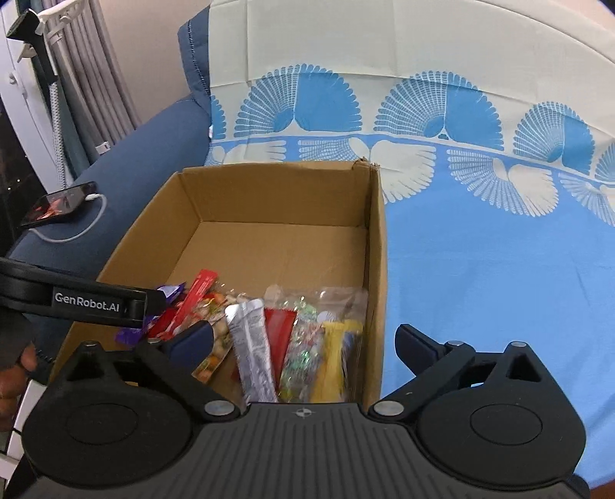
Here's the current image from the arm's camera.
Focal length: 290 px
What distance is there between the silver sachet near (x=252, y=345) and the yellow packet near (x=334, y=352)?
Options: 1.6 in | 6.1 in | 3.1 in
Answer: 3.1 in
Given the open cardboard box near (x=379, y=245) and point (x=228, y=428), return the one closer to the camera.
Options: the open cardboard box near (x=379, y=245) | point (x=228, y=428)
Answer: point (x=228, y=428)
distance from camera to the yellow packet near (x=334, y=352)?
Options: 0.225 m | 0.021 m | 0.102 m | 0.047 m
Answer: 0.225 m
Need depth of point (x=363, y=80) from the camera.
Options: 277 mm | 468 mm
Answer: 468 mm
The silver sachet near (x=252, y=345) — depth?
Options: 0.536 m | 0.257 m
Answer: 0.257 m
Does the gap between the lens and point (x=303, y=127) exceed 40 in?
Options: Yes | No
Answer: No
